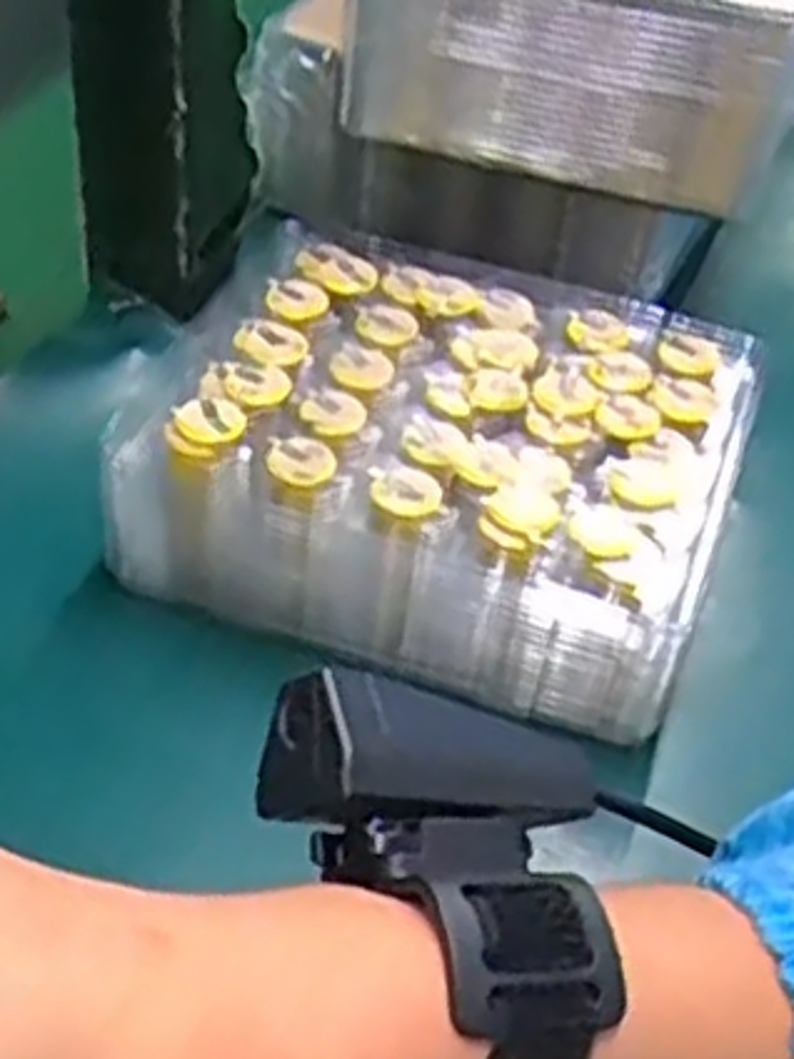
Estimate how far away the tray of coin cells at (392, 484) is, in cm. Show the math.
Edge pixels: (120, 410), (704, 595)
True size ≈ 19.5 cm
Size in the image = sqrt((704 - 120)^2 + (595 - 410)^2) = 613 px
Focal length ≈ 1460 px
Depth = focal length * true size / size in the image = 1460 * 19.5 / 613 = 46.4 cm
